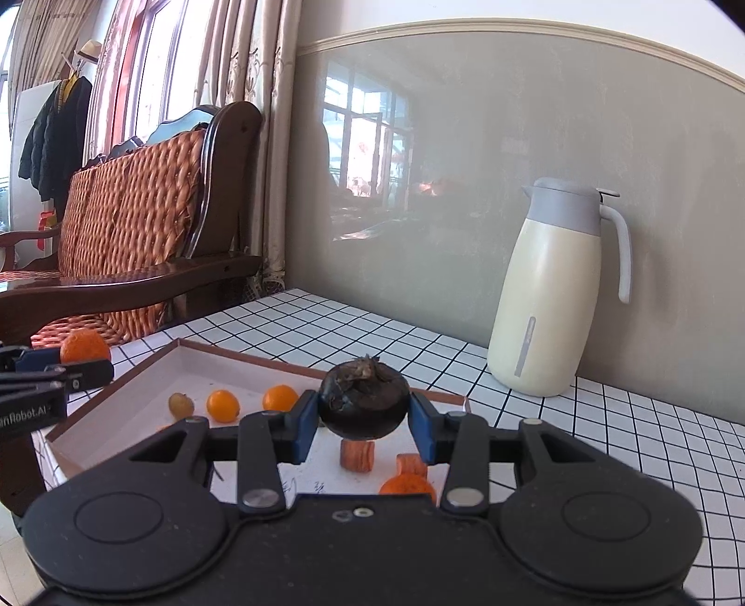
The dark round fruit at (363, 402) sits, compared with the grey lid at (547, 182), to the left in the photo.
The orange at (84, 344), when compared with the grey lid in the photo, sits on the left.
The grey lid, as compared with the tray at (128, 411), is found further to the right in the image.
Sliding the grey lid over to the tray at (128, 411) would move it in the image in this vertical direction: down.
